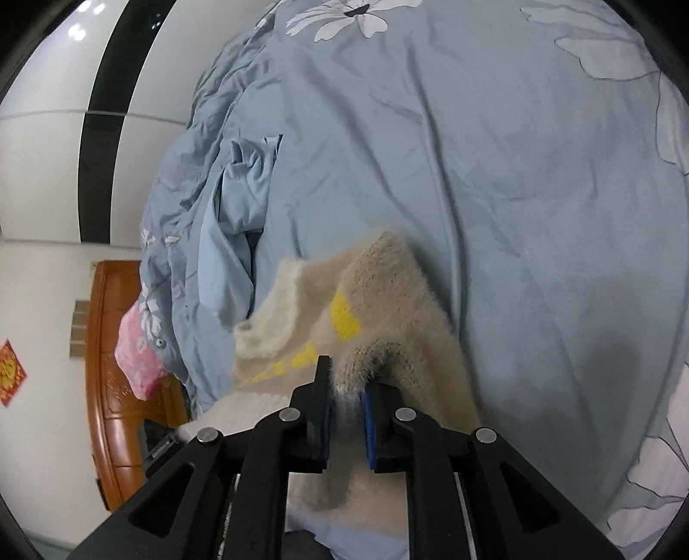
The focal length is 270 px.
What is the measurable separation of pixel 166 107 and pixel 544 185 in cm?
166.6

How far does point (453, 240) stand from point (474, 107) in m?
0.094

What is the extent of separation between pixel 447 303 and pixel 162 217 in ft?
2.967

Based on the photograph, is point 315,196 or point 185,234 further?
point 185,234

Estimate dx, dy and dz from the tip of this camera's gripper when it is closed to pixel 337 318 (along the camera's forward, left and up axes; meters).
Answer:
(0.011, 0.004, 0.023)

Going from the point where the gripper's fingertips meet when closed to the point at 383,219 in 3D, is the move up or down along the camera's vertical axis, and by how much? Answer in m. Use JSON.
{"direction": "up", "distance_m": 0.090}

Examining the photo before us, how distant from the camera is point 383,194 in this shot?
0.591 feet

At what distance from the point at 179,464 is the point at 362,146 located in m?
0.223

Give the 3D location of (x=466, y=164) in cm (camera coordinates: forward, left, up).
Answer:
(13.9, -7.7, 8.0)

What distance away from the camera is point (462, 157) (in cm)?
14.0

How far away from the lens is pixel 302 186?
0.788ft

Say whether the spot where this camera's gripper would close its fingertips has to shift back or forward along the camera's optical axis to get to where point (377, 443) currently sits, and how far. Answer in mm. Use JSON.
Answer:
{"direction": "back", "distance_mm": 58}

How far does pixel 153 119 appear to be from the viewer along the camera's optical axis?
945mm

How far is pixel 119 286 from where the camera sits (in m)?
1.263

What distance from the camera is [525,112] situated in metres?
0.103

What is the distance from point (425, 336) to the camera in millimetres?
134

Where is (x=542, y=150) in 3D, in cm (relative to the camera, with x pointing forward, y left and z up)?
(10.2, -11.3, 8.1)

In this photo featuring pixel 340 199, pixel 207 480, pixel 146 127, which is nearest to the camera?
pixel 207 480

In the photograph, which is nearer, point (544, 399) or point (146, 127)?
point (544, 399)

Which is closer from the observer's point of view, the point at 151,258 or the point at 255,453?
the point at 255,453

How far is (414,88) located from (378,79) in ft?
0.150

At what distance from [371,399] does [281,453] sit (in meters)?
0.039

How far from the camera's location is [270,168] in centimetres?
29.2

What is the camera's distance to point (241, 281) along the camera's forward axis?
1.030ft

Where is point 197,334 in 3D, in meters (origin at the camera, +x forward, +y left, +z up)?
(0.594, 0.368, -0.102)

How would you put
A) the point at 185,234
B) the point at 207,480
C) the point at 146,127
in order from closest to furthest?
the point at 207,480
the point at 185,234
the point at 146,127

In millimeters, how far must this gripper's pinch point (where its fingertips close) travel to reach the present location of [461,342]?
76
